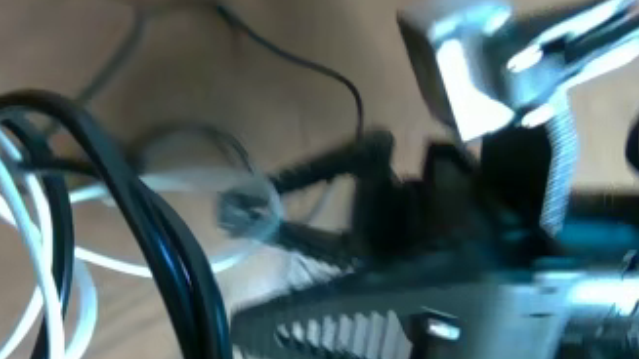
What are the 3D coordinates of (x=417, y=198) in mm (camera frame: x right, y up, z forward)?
(35, -7, 246)

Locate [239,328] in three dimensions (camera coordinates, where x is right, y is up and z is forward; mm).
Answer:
(-25, -46, 193)

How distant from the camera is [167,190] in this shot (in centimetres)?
30.2

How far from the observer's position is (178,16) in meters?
0.314

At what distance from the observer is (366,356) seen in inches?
7.80

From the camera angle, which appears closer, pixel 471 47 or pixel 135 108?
pixel 471 47

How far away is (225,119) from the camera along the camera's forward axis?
340mm

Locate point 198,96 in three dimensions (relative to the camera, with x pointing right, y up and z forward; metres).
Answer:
(-0.062, 0.042, 0.322)

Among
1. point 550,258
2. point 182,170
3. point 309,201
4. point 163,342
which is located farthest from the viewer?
point 309,201

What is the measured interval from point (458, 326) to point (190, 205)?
0.543ft

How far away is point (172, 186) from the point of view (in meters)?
0.302

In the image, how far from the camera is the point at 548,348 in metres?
0.211

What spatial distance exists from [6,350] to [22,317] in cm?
1.4

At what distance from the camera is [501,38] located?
0.198 metres

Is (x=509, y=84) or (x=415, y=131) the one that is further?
(x=415, y=131)

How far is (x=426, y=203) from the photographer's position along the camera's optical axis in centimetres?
23.6

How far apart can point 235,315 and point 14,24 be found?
0.139 meters

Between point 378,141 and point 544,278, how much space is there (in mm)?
103

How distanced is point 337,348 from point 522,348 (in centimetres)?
5.7

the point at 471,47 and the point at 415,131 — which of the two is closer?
the point at 471,47

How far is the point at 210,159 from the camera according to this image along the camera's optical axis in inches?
12.91

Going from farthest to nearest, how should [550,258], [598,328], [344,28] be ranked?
[344,28] → [598,328] → [550,258]

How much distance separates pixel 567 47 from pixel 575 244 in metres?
0.064
